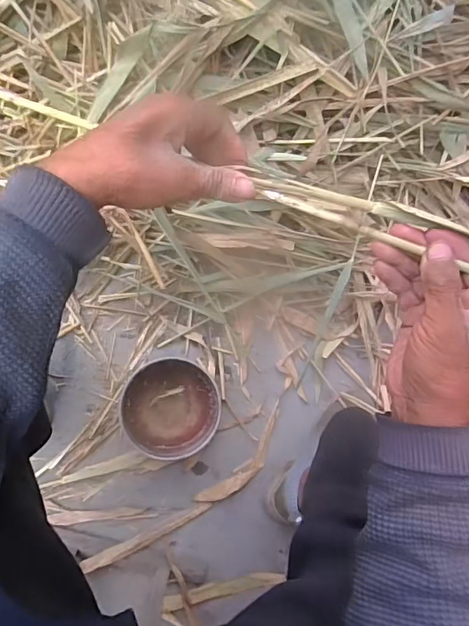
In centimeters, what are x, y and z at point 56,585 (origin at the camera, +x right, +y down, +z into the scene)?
(-15.8, 24.2, 41.0)

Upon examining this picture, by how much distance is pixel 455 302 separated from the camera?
299 mm

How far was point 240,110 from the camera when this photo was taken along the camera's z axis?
0.702m

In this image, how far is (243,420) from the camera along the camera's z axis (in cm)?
82.4

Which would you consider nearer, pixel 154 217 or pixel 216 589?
pixel 154 217

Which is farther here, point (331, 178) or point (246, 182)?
point (331, 178)

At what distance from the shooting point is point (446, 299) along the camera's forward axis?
297 mm

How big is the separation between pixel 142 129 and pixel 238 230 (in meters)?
0.474

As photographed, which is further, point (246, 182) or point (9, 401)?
point (246, 182)

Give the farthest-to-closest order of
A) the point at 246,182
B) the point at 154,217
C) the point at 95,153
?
the point at 154,217
the point at 246,182
the point at 95,153

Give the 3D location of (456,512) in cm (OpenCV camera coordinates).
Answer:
(14.4, 13.0, 29.8)

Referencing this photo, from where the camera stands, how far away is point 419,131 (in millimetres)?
745

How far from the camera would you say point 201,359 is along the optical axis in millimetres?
832

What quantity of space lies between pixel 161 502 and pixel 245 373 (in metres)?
0.268

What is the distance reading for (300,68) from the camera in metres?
0.652

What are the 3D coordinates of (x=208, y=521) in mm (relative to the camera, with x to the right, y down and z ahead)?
(-46, 369, 816)

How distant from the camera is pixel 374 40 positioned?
64.8cm

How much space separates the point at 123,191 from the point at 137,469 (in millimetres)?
624

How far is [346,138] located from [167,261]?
358 millimetres

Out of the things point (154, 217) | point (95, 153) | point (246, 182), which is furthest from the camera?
point (154, 217)

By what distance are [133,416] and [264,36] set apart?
24.04 inches

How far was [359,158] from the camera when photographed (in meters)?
0.753

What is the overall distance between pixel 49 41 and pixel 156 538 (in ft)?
2.643
